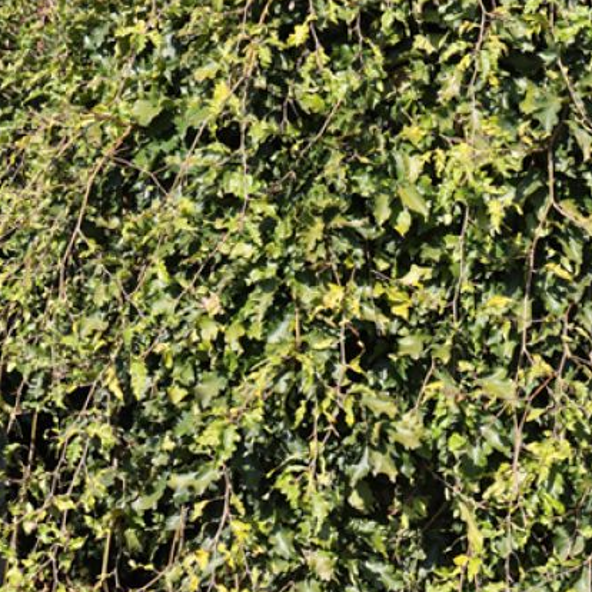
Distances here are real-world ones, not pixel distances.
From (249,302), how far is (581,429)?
783 millimetres

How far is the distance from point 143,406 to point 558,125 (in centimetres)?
119

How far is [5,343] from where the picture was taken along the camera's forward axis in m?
4.06

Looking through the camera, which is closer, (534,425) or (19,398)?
(534,425)

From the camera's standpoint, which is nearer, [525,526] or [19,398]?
[525,526]

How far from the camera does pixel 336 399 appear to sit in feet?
10.9

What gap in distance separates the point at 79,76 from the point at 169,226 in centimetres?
70

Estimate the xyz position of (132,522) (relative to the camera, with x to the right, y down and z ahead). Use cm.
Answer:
(-40, 55, 385)

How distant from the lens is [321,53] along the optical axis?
131 inches

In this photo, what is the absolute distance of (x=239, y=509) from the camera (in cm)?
352

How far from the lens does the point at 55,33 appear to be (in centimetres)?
449

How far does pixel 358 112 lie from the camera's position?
3.36 metres

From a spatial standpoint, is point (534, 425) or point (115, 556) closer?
point (534, 425)

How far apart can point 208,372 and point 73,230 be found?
58cm

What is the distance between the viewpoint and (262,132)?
343 centimetres

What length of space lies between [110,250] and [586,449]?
1.29 m

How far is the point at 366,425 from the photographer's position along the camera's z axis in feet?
11.0

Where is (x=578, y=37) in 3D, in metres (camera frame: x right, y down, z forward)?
(0.59, -0.54, 3.22)

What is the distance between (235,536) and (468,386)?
25.1 inches

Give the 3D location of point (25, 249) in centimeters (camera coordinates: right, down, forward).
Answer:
(-70, -12, 412)

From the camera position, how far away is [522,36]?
3.19 m
